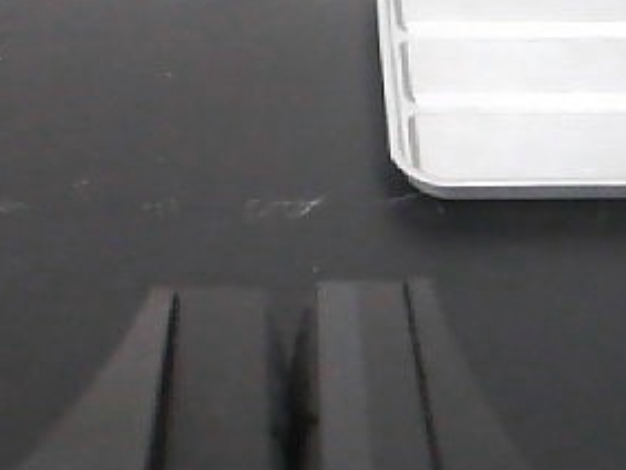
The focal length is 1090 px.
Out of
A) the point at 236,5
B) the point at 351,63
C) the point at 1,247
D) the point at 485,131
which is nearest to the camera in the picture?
the point at 1,247

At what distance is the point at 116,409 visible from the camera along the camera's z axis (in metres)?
0.095

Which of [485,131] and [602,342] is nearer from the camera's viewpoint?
[602,342]

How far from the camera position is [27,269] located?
32.1 centimetres

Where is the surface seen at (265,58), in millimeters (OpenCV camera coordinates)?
(-17, -64, 396)

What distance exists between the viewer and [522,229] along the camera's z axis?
1.084ft

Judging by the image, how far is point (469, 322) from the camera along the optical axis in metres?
0.306

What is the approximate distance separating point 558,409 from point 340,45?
169mm

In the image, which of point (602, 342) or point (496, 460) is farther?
point (602, 342)

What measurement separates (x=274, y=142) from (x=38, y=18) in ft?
0.403

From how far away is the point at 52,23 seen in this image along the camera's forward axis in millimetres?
415

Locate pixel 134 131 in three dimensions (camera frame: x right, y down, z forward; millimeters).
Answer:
(-60, -35, 366)

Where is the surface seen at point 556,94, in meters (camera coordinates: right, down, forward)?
(0.083, -0.048, 0.373)

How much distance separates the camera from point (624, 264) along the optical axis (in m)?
0.319

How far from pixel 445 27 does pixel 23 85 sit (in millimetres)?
156

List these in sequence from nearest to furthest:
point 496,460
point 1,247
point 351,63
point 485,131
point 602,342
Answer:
point 496,460
point 602,342
point 1,247
point 485,131
point 351,63

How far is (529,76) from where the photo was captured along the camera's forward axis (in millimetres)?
381

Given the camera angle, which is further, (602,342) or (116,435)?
(602,342)

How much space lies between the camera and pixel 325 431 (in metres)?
0.093

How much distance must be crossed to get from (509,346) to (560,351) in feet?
0.043

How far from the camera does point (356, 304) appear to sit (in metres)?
0.113

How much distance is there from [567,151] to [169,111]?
13.3 cm

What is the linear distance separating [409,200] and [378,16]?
3.38 inches
